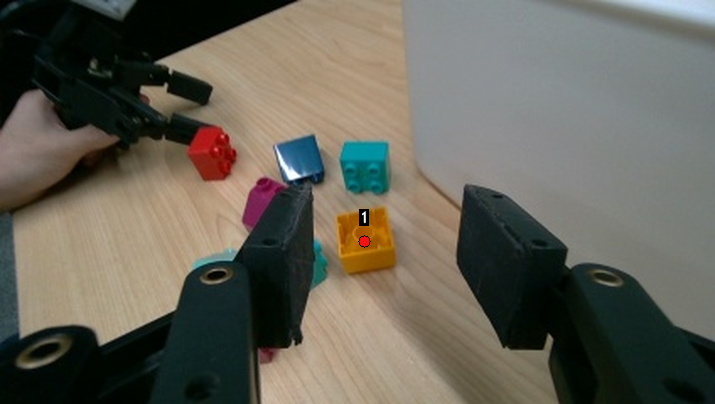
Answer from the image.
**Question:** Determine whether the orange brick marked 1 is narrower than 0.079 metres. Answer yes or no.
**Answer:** yes

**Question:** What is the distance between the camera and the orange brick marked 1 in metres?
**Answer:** 0.21 metres

